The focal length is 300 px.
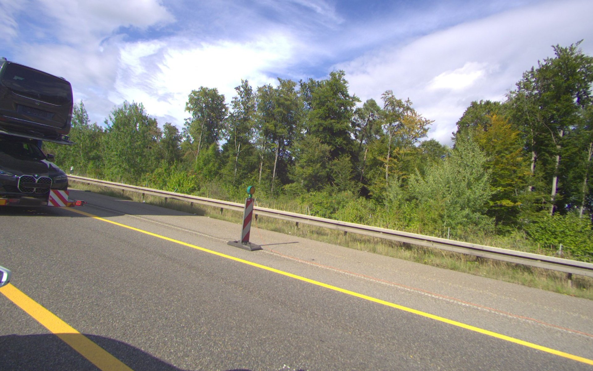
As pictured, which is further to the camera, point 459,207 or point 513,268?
point 459,207

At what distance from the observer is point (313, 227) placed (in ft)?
39.6

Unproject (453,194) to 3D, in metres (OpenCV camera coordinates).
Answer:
(11.06, 0.05, 21.68)

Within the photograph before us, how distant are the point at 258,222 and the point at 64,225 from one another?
6.29 meters

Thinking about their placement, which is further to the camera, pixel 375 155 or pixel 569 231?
pixel 375 155

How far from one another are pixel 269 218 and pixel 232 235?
4866 mm

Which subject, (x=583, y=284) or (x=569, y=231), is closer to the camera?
(x=583, y=284)

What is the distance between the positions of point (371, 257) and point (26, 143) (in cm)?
1047

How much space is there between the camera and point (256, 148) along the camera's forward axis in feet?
244

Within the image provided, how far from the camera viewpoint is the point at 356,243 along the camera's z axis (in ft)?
33.6

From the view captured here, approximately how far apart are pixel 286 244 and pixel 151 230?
3670 mm

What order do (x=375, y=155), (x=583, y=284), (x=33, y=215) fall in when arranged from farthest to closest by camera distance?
(x=375, y=155) > (x=33, y=215) > (x=583, y=284)

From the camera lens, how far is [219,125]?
76.9 m

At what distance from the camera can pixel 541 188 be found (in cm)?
4101

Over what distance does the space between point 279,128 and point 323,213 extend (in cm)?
4930

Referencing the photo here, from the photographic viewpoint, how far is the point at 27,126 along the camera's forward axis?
26.2 feet

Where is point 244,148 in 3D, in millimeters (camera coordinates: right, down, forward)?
(-12628, -10337, 72173)

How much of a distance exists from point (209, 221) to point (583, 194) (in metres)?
59.7

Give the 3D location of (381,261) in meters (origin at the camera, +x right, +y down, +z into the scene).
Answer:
(2.20, 1.70, 8.01)

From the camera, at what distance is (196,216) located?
40.8 feet

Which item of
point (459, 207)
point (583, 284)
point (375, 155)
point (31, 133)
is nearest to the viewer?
point (583, 284)

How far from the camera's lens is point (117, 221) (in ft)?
29.3

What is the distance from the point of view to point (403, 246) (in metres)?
9.77
